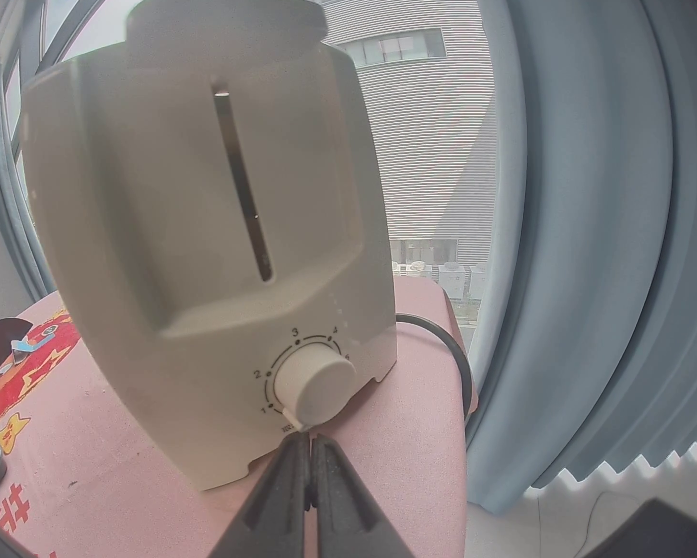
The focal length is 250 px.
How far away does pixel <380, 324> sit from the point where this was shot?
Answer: 12.1cm
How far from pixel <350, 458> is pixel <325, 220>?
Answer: 10.0cm
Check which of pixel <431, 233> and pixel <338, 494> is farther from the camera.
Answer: pixel <431, 233>
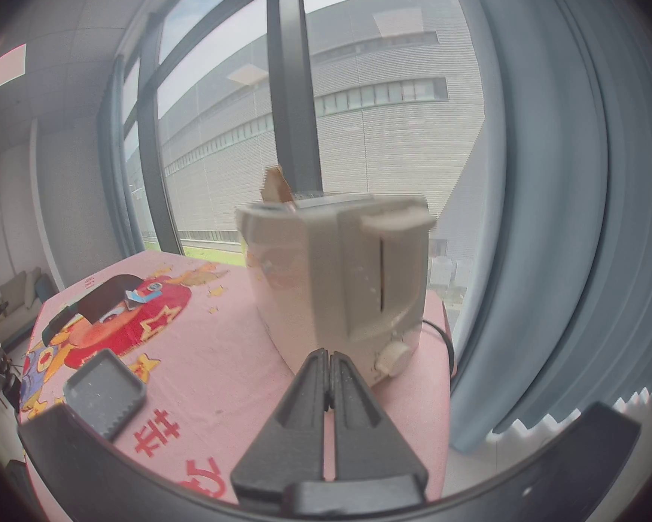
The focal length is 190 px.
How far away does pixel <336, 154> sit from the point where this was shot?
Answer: 58.6cm
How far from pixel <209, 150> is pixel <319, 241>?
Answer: 113.7cm
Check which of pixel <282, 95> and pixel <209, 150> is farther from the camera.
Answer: pixel <209, 150>
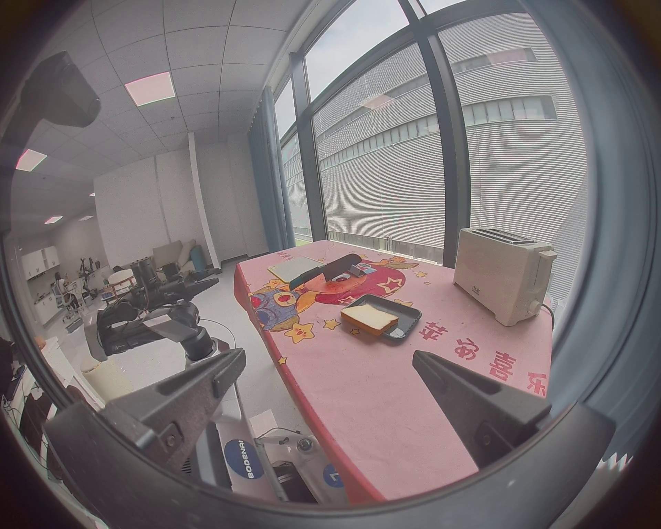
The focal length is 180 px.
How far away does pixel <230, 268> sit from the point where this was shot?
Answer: 354.2cm
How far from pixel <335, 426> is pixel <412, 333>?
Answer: 21.8cm
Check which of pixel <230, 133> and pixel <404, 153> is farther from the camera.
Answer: pixel <230, 133>
